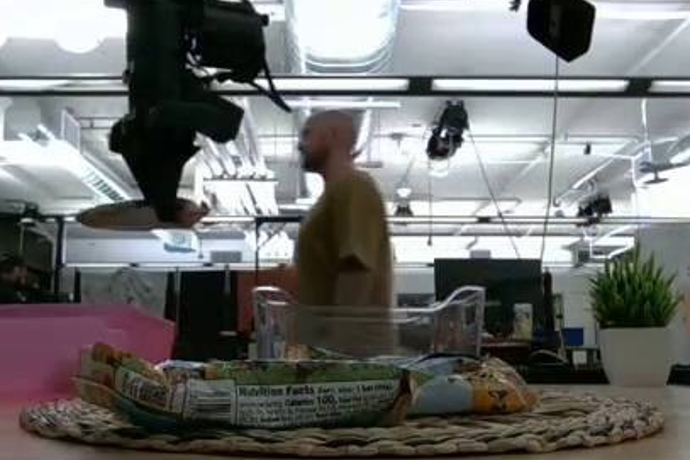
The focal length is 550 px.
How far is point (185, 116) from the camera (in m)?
0.471
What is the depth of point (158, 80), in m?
0.520
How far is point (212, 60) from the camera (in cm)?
55.7
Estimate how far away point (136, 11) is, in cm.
51.4
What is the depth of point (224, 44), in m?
0.548
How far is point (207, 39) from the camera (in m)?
0.539
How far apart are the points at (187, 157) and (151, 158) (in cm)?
3.4
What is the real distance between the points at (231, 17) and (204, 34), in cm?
3.3
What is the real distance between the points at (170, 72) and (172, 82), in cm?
0.9
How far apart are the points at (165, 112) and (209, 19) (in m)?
0.138
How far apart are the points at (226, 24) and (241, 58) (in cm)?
3.4
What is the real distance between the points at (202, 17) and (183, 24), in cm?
2.1
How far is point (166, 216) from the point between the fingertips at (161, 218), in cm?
1.1
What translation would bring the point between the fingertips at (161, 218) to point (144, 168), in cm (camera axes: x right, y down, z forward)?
-0.6, -4.2, -3.5
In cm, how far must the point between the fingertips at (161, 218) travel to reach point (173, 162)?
5.8
